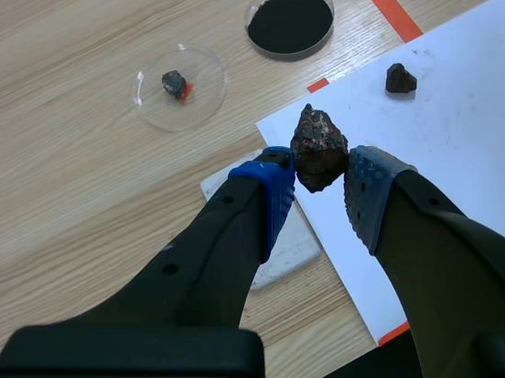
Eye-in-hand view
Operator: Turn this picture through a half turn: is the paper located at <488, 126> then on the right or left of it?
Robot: Left.
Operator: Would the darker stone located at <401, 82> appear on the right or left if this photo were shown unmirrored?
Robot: Right.
